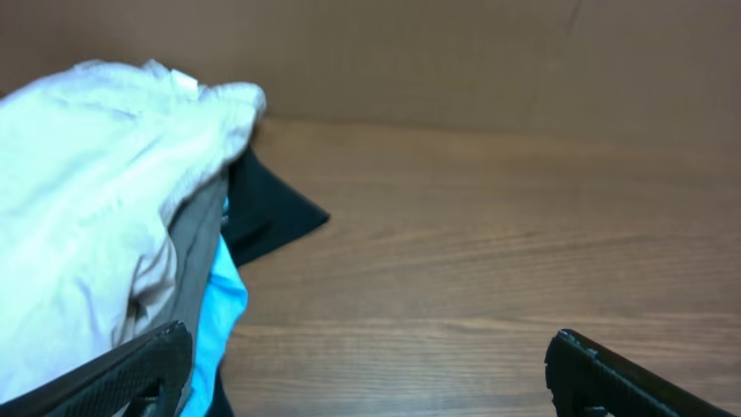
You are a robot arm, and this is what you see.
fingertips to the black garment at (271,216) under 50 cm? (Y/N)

Y

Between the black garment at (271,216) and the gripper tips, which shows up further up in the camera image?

the black garment at (271,216)

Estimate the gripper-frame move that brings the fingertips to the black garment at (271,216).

left 11.4 cm, down 12.0 cm, forward 30.6 cm

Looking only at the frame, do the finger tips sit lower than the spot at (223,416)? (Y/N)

N

